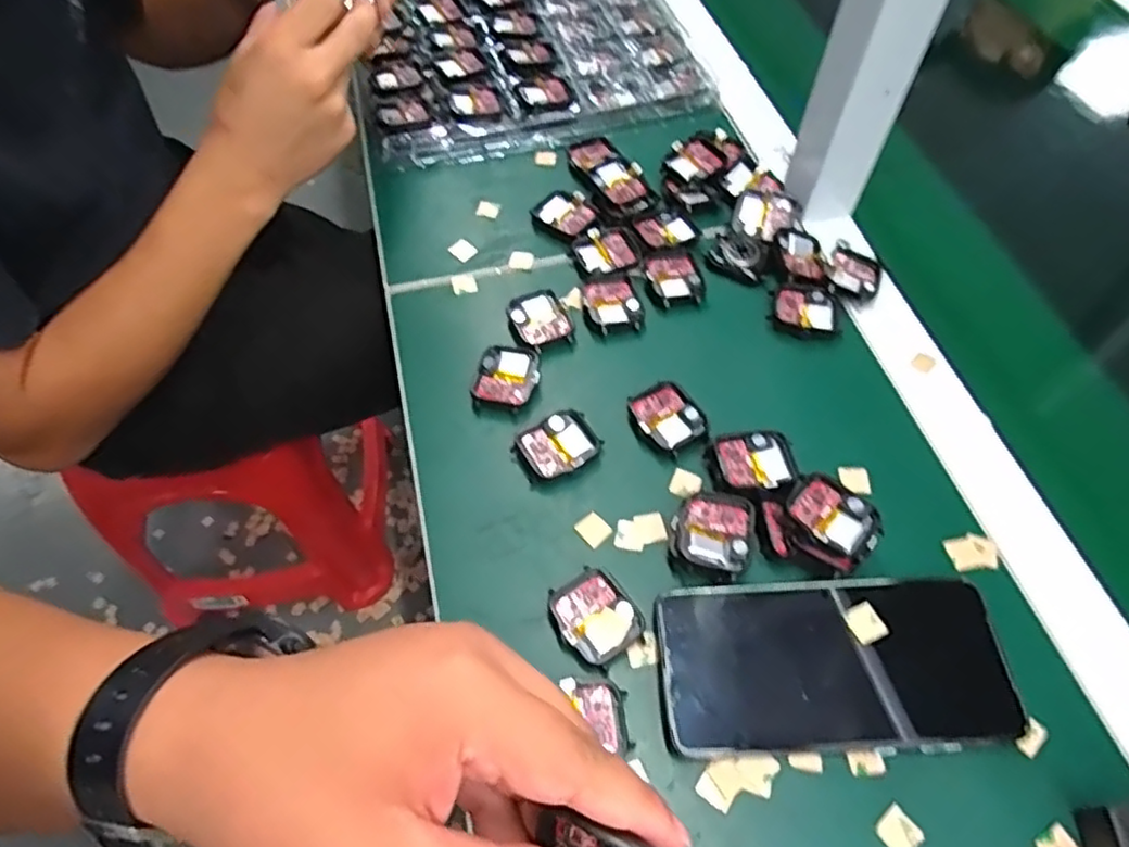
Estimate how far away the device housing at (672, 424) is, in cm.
42.0
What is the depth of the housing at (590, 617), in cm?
35.3
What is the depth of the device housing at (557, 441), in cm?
40.9
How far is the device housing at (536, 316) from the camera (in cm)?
45.9
